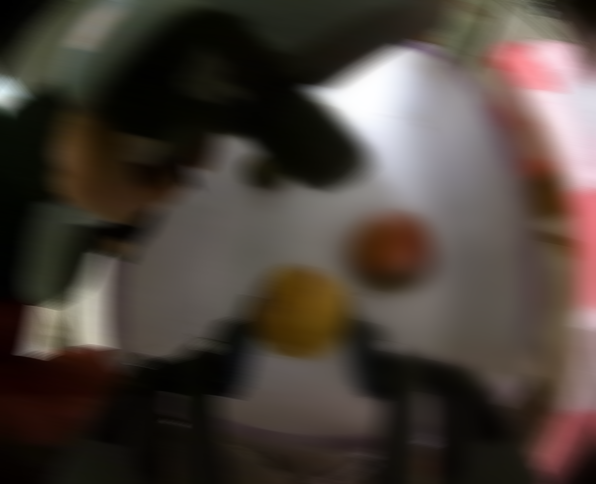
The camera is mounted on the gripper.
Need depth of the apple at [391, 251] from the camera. around 13.9 cm
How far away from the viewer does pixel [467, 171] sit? around 15.8 cm
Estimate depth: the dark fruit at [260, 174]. around 19.7 cm
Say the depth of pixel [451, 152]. around 18.0 cm
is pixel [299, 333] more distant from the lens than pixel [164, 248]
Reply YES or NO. NO
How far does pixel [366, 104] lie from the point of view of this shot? around 23.1 cm
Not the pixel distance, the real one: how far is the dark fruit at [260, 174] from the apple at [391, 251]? around 12.9 cm
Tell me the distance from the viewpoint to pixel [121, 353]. around 8.9 cm
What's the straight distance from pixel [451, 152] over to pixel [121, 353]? around 31.1 cm
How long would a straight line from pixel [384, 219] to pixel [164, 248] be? around 15.5 cm
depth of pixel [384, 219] around 15.4 cm
